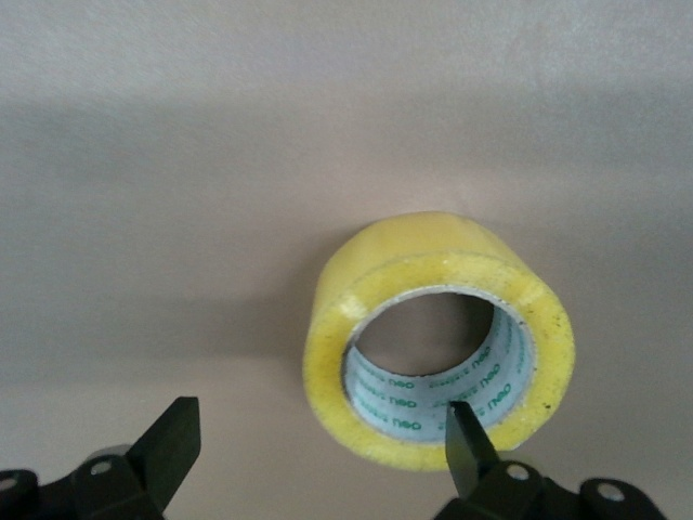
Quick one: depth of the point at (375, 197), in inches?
Around 7.5 inches.
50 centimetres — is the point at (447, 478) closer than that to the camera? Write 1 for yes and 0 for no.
1
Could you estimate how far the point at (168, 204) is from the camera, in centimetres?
Depth: 19.2 centimetres.
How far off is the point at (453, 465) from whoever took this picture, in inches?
It's 5.5 inches away.
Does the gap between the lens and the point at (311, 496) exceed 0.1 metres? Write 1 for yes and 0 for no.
1
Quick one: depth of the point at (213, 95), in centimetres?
Estimated at 17.4 centimetres.
